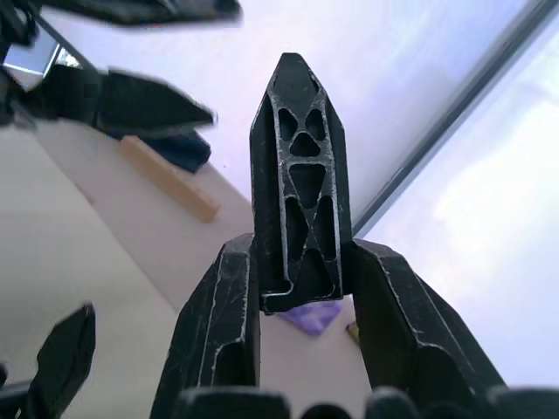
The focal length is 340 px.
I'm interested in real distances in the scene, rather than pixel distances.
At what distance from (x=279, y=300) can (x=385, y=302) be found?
0.092ft

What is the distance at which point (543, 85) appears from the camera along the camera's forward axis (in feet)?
2.43

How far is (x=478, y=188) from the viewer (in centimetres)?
77.3

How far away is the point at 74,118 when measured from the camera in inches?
6.03

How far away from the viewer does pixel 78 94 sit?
0.493 ft

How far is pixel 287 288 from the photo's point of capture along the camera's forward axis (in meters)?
0.09

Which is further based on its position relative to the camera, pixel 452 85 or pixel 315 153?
pixel 452 85

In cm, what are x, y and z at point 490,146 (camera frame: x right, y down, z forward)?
(47.6, -14.3, 77.0)

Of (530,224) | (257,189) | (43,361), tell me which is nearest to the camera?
(257,189)

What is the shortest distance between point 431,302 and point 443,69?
90.5 cm

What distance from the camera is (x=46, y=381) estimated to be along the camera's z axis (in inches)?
5.34

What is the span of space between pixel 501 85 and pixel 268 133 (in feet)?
2.88

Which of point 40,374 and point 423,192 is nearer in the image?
point 40,374

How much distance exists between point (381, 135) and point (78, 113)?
0.80 meters

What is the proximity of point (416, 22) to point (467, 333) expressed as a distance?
37.59 inches

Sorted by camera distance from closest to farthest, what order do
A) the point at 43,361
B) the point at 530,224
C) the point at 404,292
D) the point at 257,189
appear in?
the point at 404,292, the point at 257,189, the point at 43,361, the point at 530,224

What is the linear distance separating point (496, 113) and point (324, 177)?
85.3 centimetres

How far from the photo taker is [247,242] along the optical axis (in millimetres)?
86

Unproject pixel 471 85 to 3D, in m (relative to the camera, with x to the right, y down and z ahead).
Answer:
(0.448, -0.290, 0.797)

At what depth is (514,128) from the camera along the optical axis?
75.6 cm

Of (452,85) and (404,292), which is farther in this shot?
(452,85)

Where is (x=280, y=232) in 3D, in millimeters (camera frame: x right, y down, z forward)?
(0, 6, 90)

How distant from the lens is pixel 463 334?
0.204 feet
